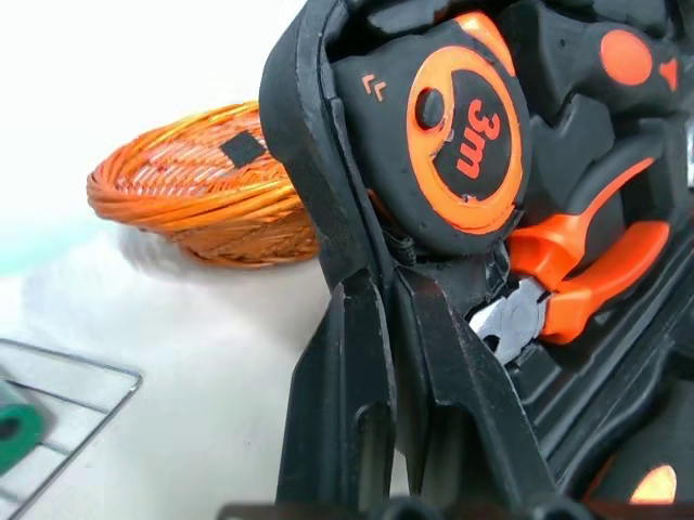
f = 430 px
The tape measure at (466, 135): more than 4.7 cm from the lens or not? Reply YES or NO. YES
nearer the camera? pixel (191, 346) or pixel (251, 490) pixel (251, 490)
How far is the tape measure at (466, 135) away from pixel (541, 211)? 4.6 cm
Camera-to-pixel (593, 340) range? 14.1 cm
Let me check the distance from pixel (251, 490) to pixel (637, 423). 13.1 cm
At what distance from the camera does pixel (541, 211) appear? 13.3 cm
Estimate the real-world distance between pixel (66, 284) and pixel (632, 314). 32.3 cm
